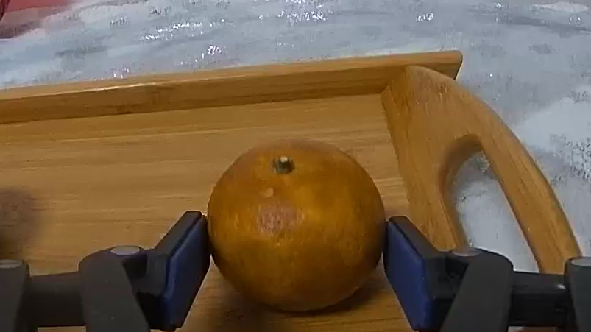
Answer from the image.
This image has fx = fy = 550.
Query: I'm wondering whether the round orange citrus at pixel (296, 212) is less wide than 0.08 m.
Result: Yes.
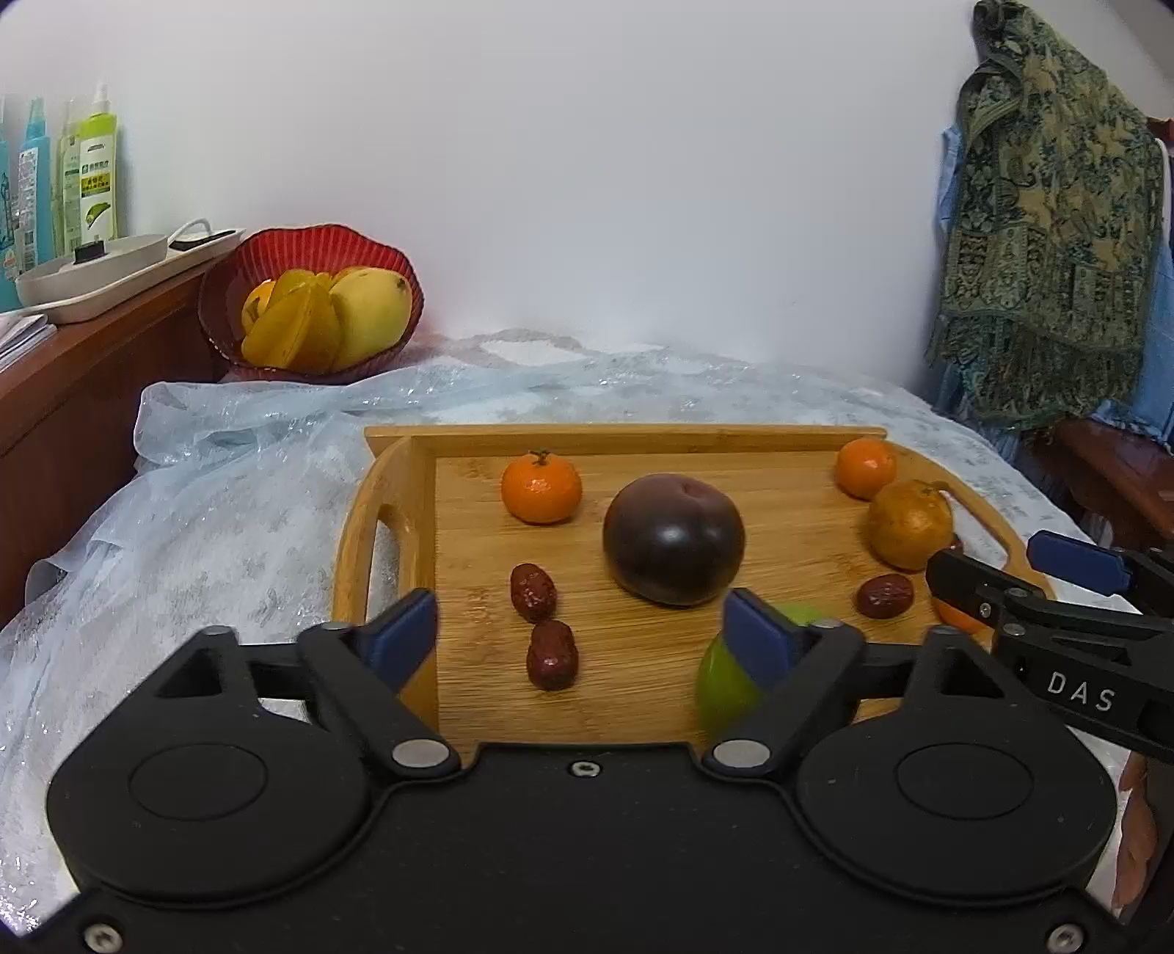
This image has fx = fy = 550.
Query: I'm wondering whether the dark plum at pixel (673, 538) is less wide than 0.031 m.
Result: No.
